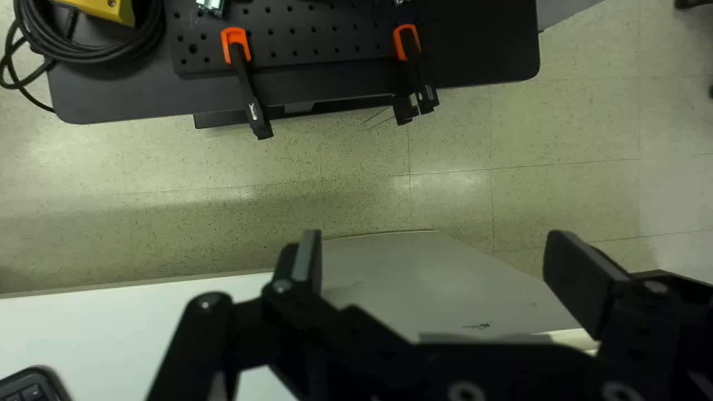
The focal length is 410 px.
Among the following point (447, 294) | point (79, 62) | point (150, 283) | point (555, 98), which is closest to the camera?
point (79, 62)

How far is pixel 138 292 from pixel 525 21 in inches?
28.44

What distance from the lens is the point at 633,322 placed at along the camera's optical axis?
3.69 inches

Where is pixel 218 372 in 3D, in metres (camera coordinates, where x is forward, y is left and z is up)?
(0.085, 0.029, -0.035)

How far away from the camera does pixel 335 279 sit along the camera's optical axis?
1.019 metres

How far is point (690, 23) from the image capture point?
1.692 meters

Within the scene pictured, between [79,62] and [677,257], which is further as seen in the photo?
[677,257]

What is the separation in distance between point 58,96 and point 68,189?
1.137 m

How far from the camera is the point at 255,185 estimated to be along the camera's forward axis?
1.504m

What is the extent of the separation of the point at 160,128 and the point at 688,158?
214.0cm

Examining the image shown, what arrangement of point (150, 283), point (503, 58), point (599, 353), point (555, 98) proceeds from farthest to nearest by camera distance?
point (555, 98) > point (150, 283) > point (503, 58) > point (599, 353)

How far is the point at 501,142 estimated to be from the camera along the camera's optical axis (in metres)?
1.623

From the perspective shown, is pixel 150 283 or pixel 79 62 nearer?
pixel 79 62

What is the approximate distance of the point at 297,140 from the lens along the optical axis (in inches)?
59.46

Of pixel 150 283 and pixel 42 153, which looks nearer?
pixel 150 283

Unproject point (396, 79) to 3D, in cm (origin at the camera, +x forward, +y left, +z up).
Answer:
(54.3, -5.1, 16.3)

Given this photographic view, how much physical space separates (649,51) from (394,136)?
1123 mm

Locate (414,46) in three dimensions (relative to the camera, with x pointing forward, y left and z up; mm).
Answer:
(505, -69, 193)

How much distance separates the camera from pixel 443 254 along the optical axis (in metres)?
1.189

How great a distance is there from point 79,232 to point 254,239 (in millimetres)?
599

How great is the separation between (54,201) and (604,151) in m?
2.096

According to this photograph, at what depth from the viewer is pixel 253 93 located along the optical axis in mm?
484

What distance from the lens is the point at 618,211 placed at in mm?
1731
